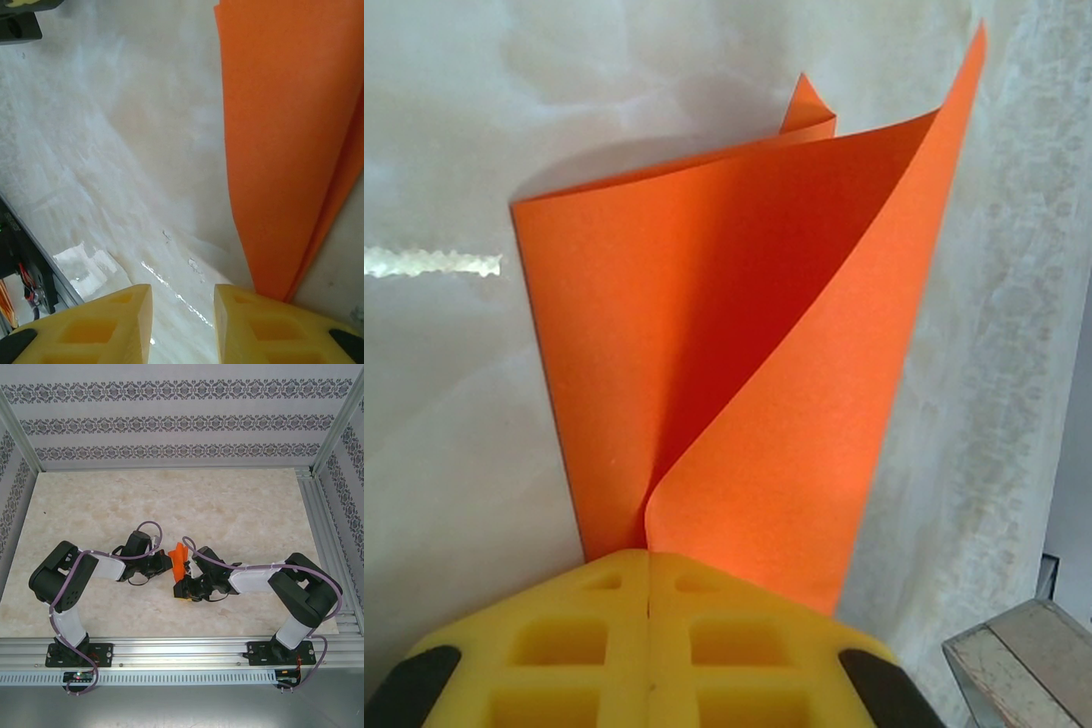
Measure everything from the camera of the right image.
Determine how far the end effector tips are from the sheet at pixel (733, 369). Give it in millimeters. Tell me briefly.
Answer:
roughly 35 mm
